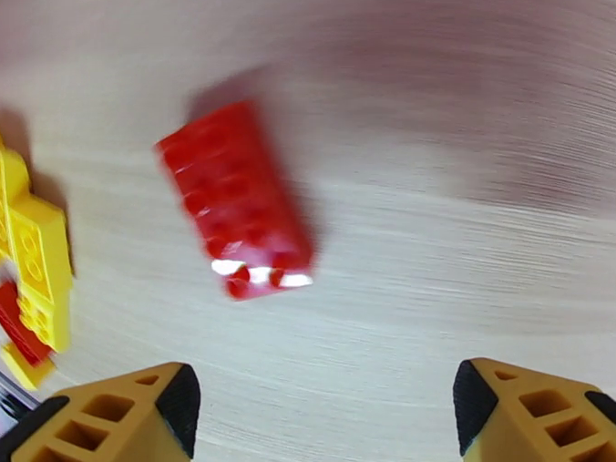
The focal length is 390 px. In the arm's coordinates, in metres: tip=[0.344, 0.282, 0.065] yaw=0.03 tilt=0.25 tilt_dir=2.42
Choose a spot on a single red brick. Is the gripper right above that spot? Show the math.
Single red brick: pixel (236, 200)
Where the gripper would land: (353, 278)
Offset right in the picture: about -0.036 m
Offset up in the picture: about 0.036 m
Picture right, in the arm's axes = (cos(yaw), sin(yaw)) = (cos(0.03), sin(0.03)) = (1.000, 0.030)
Picture up, in the arm's axes = (-sin(yaw), cos(yaw)) = (-0.030, 1.000)
Move = offset right * picture right + offset up * picture up = -0.036 * (1.000, 0.030) + 0.036 * (-0.030, 1.000) = (-0.037, 0.035) m
New position = tip + move = (0.344, 0.282) + (-0.037, 0.035) = (0.307, 0.317) m
Distance to move = sqrt((-0.037)^2 + 0.035^2) = 0.051 m
Lined up (within 0.02 m)? 0.051 >= 0.02, so no
